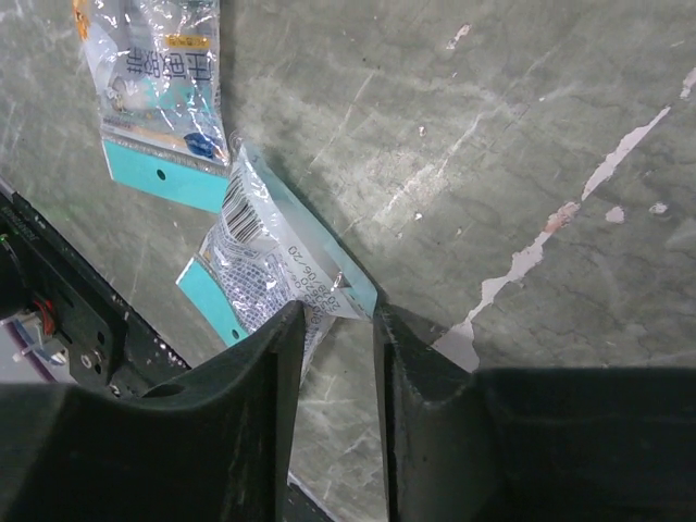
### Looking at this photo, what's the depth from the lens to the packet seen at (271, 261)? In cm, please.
Around 14.7 cm

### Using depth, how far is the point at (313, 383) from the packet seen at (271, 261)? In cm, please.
Around 6.8 cm

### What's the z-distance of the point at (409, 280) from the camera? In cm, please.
Around 14.1 cm

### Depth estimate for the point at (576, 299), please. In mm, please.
Around 116 mm

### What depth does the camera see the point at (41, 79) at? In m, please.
Around 0.211 m

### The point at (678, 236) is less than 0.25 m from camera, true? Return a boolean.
True

